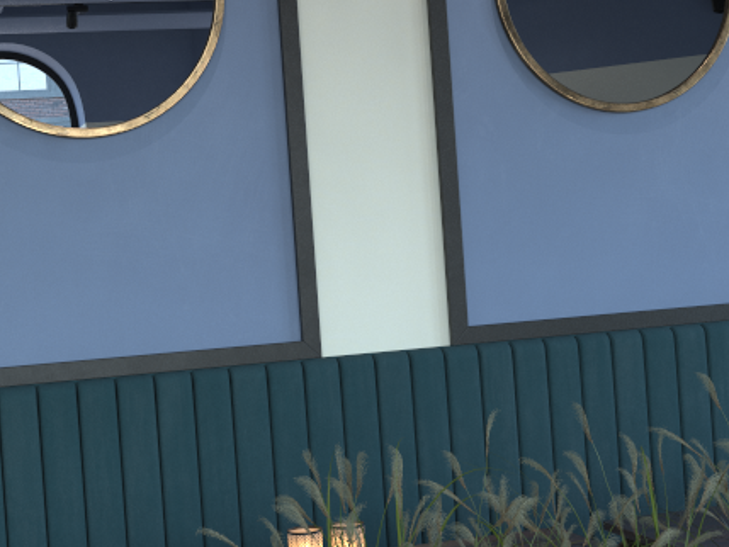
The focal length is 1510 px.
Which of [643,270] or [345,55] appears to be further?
[643,270]

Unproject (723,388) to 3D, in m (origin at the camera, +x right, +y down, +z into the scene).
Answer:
(1.15, 0.37, 4.88)

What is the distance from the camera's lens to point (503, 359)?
4649 mm

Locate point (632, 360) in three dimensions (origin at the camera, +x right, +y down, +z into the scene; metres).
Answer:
(0.84, 0.27, 4.78)

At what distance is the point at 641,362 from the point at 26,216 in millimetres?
1961

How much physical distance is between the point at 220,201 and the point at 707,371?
65.8 inches

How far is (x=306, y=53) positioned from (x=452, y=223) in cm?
69

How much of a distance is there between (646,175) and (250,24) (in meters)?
1.38

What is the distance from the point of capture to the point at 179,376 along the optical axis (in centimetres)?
435

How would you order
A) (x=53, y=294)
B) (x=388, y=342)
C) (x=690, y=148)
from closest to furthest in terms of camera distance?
(x=53, y=294) → (x=388, y=342) → (x=690, y=148)

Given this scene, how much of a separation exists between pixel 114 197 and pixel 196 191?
0.24 m

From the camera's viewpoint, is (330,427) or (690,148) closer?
(330,427)

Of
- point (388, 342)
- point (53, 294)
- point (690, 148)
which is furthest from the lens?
point (690, 148)

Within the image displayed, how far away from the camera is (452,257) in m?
4.65

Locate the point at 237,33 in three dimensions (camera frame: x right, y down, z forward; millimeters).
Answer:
(-380, -716, 4466)

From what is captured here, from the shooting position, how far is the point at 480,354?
183 inches

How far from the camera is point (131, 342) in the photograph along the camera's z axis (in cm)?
437

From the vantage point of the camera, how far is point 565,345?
4.71 meters

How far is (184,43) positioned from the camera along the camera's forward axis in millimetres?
4405

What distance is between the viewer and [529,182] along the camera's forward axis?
4.76 meters

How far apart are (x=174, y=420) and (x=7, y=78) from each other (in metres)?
1.09

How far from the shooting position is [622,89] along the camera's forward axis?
4.84 metres

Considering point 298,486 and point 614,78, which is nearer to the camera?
point 298,486
